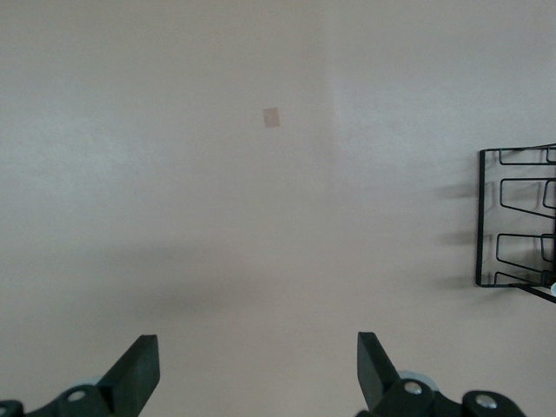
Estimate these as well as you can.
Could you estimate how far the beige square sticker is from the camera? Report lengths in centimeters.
53.4cm from the camera.
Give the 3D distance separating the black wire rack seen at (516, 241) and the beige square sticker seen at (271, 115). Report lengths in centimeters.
Roughly 45.1cm.
